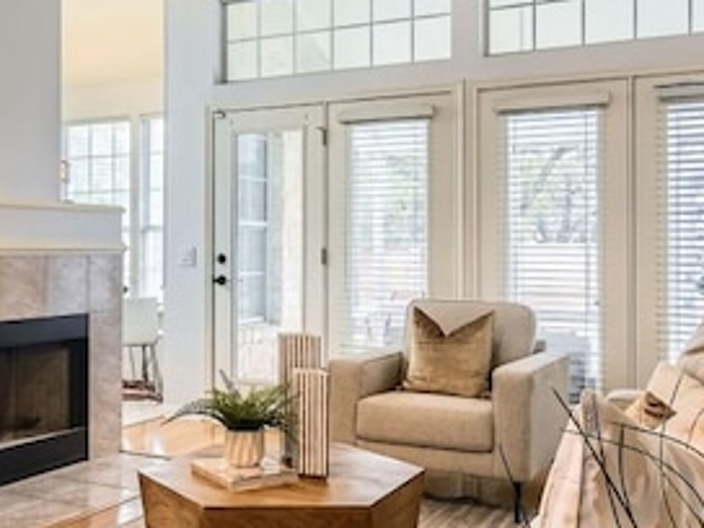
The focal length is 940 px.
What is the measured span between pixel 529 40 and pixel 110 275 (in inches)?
98.1

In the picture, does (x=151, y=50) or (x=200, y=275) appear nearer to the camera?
(x=200, y=275)

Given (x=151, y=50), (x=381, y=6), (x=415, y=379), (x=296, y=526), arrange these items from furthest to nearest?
(x=151, y=50)
(x=381, y=6)
(x=415, y=379)
(x=296, y=526)

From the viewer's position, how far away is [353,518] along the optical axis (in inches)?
90.9

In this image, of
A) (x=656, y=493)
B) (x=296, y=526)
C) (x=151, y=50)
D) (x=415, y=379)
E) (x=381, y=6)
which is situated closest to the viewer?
(x=656, y=493)

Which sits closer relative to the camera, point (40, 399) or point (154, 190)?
point (40, 399)

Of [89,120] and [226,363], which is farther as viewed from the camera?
[89,120]

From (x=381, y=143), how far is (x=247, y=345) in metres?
1.46

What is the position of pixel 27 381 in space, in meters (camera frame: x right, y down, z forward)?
(-1.59, 0.58, 4.45)

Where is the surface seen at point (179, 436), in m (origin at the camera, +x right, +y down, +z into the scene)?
(-0.99, 0.99, 5.30)

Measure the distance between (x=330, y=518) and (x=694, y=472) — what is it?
1.07 meters

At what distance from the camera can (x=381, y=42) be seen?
5.35 metres

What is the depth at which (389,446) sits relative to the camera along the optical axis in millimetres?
3875

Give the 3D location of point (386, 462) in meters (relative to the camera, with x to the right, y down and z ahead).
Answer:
(0.10, 0.58, 2.79)

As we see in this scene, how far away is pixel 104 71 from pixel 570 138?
4358mm

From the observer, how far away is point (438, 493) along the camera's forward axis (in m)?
4.11

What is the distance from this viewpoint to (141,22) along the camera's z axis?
6638 millimetres

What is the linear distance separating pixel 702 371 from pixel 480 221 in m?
1.99

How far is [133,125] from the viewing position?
7.78 meters

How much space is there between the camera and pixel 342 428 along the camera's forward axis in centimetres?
397

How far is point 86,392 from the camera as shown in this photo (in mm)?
4525

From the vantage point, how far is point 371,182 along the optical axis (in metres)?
5.30

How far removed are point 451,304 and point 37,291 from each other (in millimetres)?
1896
